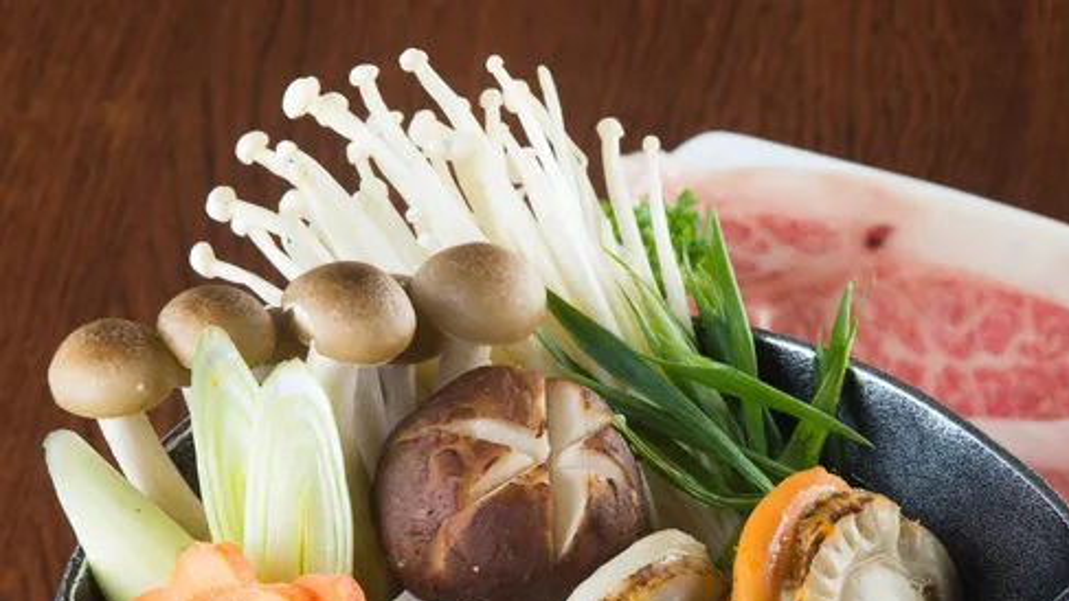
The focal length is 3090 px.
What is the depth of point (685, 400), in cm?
62.5
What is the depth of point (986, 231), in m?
0.834
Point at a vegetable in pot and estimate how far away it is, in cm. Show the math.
Pixel: (505, 492)
Opposite edges: (380, 536), (628, 450)
Apparent size = √((628 - 380)² + (536 - 450)²) = 262 px
Physical size ≈ 4.9 cm
Depth = focal length · physical size / apparent size = 3090 · 4.9 / 262 = 57.8 cm
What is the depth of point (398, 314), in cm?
56.8
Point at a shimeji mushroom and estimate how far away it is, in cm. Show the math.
Pixel: (124, 406)
Opposite edges: (86, 325), (198, 538)
Apparent size = √((198 - 86)² + (538 - 325)²) = 241 px
Physical size ≈ 4.4 cm
Depth = focal length · physical size / apparent size = 3090 · 4.4 / 241 = 56.4 cm
